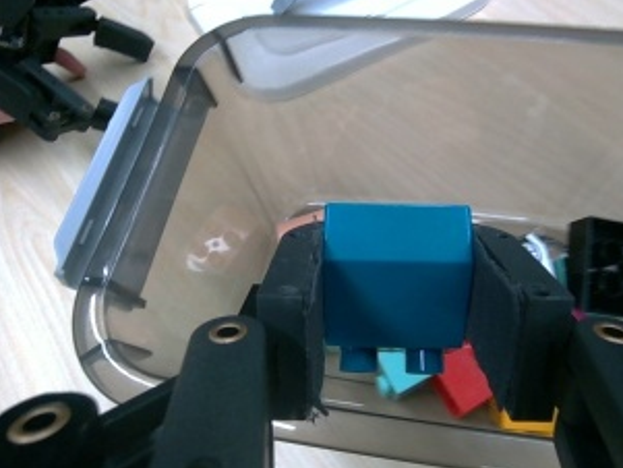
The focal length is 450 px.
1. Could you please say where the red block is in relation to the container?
The red block is in the clear container.
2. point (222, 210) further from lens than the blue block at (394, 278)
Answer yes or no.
yes
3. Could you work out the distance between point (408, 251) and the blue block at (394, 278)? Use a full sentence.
The direct distance between point (408, 251) and the blue block at (394, 278) works out to 0.6 centimetres.
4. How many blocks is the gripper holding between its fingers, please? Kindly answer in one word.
One
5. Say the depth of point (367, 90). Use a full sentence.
The estimated depth of point (367, 90) from the camera is 21.8 centimetres.
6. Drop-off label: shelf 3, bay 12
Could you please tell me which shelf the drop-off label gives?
The label gives shelf 3.
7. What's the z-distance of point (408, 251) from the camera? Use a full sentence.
Looking through the camera, point (408, 251) is about 9.4 centimetres away.
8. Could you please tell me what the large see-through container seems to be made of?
It seems to be made of clear plastic.
